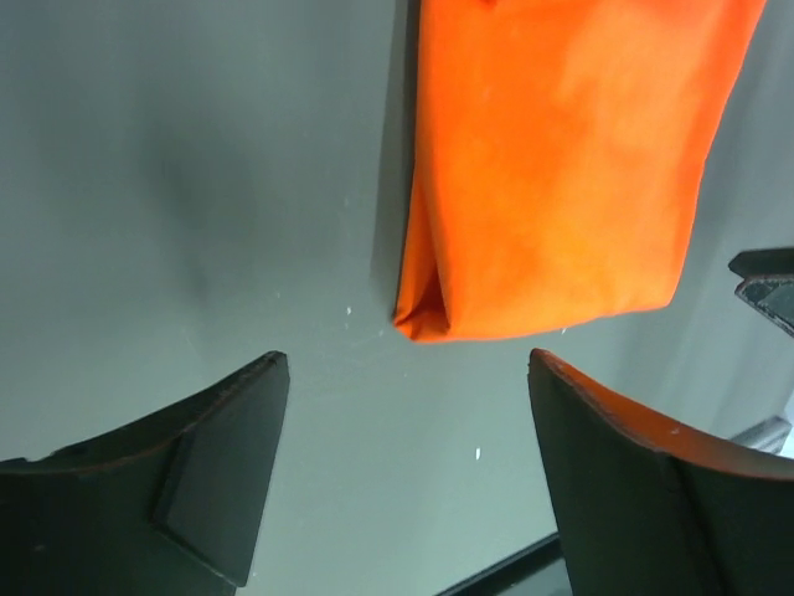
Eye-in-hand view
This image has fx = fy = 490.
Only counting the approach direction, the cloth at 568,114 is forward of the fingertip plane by 106 mm.
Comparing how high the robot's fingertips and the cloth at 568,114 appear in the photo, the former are lower.
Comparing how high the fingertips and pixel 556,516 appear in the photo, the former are higher.
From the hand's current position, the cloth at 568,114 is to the right.
